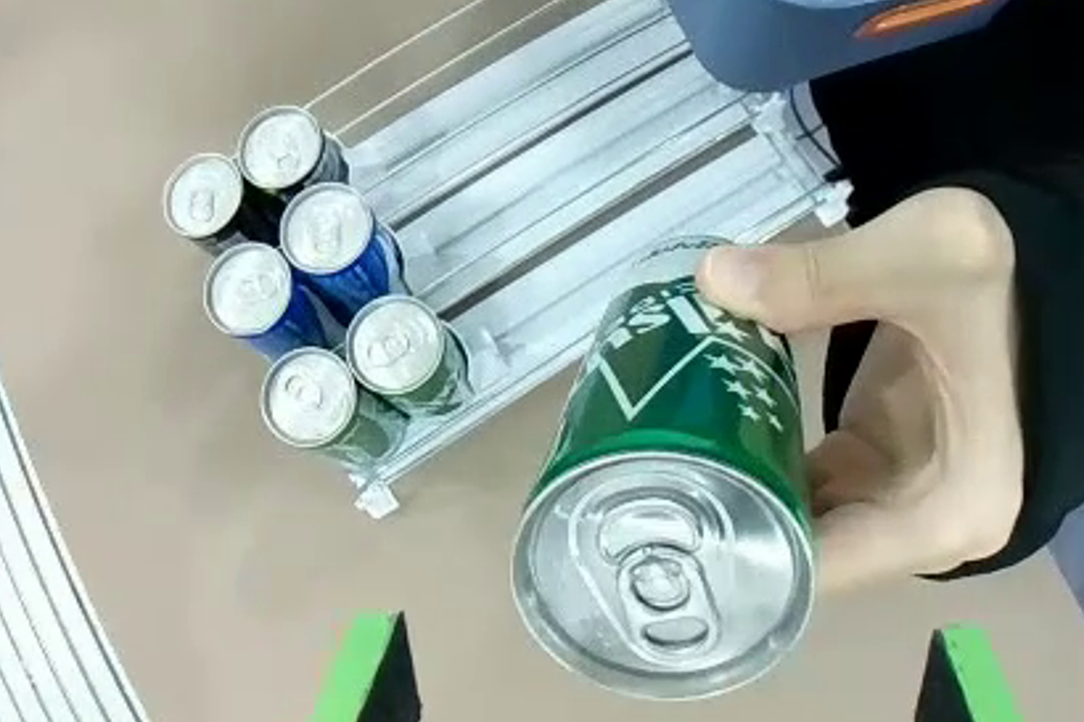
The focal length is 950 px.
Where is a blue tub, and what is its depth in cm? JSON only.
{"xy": [778, 9], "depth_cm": 35.4}
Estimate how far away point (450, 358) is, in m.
0.507
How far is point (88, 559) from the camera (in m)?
0.587
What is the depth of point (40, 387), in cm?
60.5
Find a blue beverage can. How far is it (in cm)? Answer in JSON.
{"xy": [339, 247], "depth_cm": 48.3}
